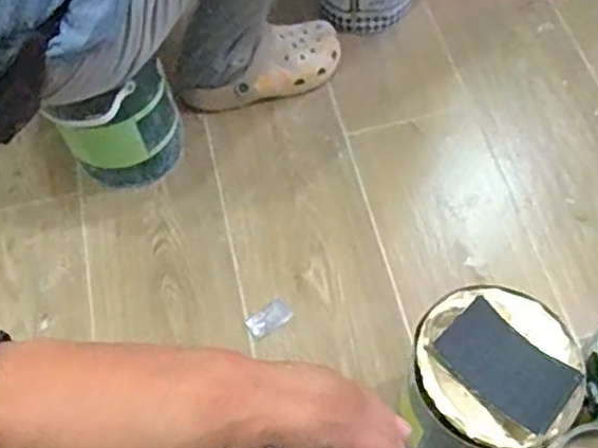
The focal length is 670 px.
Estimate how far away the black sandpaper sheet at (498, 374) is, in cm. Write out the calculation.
Endpoints: (447, 326), (560, 413)
Physical size ≈ 13.2 cm
Size in pixels = sqrt((560 - 447)^2 + (413 - 326)^2) = 143 px
Distance = focal length * physical size / size in pixels = 670 * 13.2 / 143 = 61.8 cm
